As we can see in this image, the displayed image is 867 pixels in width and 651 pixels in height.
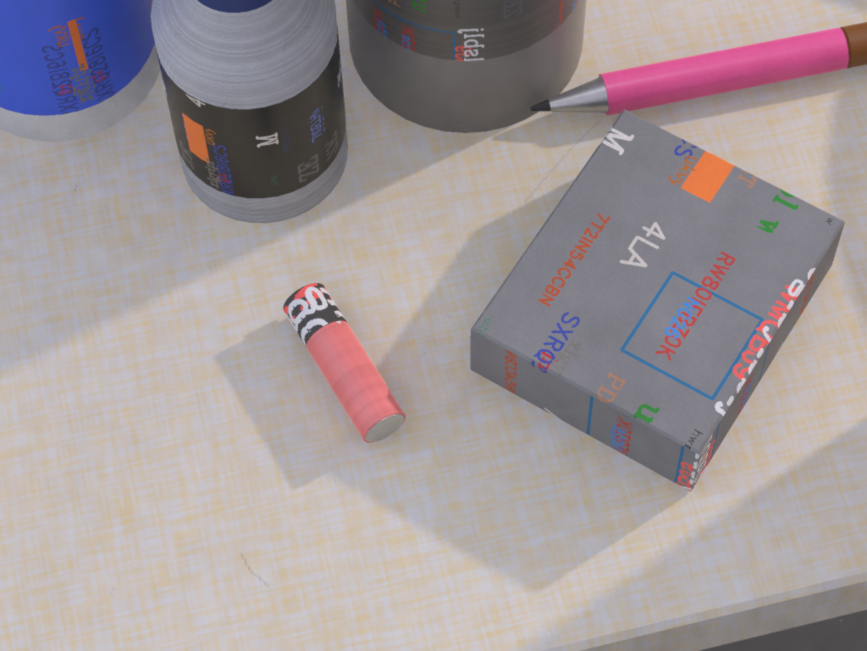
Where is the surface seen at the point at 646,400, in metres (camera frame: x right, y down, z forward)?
(0.060, 0.021, 0.628)

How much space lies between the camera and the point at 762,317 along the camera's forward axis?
2.100 feet

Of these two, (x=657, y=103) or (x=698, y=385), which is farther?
(x=657, y=103)

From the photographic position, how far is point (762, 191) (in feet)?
2.163

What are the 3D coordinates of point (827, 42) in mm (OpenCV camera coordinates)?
(124, -89, 701)

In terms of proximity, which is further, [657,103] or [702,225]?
[657,103]

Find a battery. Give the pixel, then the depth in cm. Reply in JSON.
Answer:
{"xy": [344, 363], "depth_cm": 65.0}

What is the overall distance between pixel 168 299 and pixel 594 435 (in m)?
0.136

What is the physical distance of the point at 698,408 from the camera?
0.627 meters

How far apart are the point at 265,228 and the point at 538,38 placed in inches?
4.02

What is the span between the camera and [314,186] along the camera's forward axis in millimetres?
682

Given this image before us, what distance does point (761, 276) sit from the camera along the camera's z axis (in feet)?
2.120

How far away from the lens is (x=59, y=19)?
2.130 feet

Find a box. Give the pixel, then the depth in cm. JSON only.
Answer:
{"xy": [654, 297], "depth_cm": 64.3}

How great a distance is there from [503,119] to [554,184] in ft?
0.087

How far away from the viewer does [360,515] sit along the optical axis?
64.3 centimetres

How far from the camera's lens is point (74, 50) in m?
0.664

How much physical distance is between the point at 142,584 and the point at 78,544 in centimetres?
2.3
